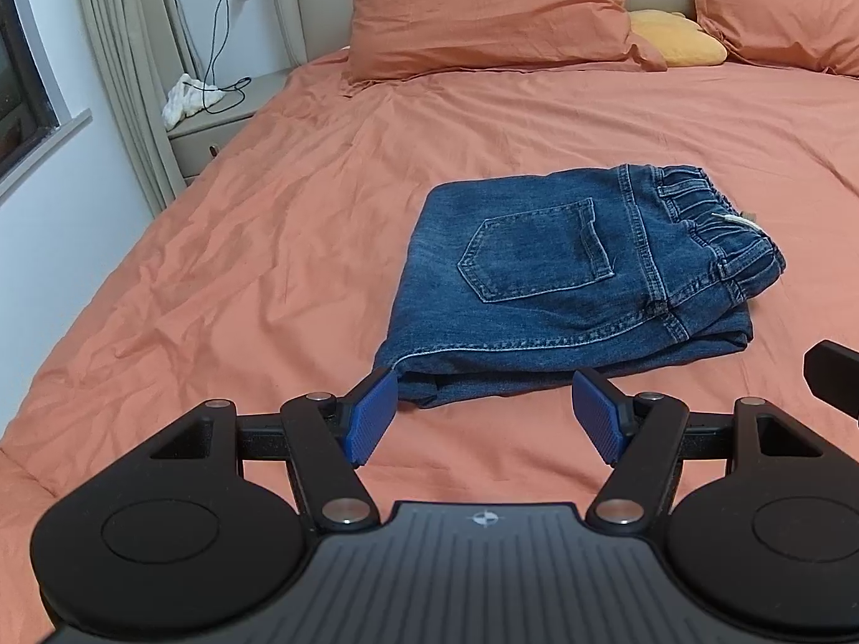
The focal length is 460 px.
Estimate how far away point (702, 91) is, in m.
0.713
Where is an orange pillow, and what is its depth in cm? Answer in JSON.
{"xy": [521, 2], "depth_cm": 83.4}
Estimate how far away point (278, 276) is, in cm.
43.4
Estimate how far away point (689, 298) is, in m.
0.296
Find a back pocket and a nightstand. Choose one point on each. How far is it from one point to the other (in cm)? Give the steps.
Back pocket: at (539, 251), depth ≈ 36.0 cm
Nightstand: at (203, 134), depth ≈ 116.2 cm
Gap in the image plane ≈ 95.8 cm
Depth gap = 116.2 - 36.0 = 80.2 cm
Straight-line distance = √(gap in the image plane² + depth gap²) = √(95.8² + 80.2²) = 124.9 cm
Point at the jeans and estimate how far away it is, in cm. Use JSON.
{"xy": [629, 268], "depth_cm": 31.6}
